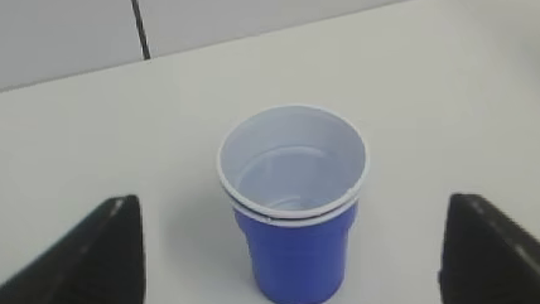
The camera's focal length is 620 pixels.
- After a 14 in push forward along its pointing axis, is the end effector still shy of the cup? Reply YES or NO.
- NO
